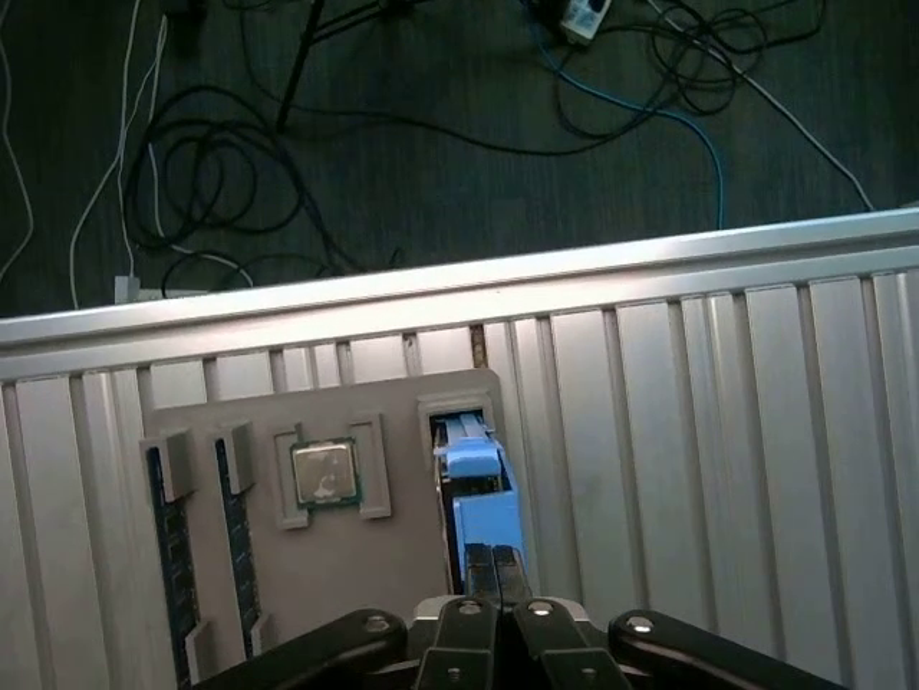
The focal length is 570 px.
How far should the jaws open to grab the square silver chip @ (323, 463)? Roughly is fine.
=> 3 cm
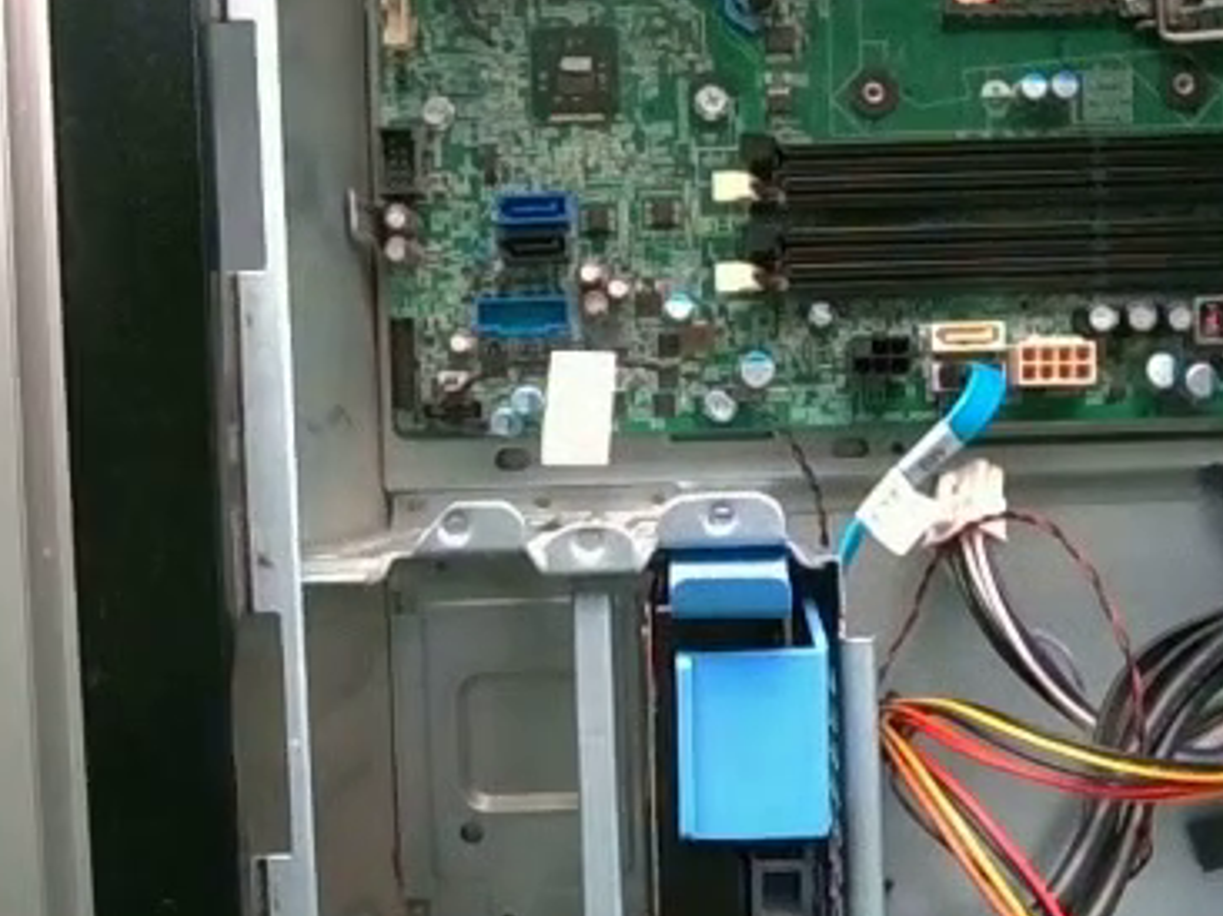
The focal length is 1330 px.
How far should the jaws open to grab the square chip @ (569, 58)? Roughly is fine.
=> 2 cm
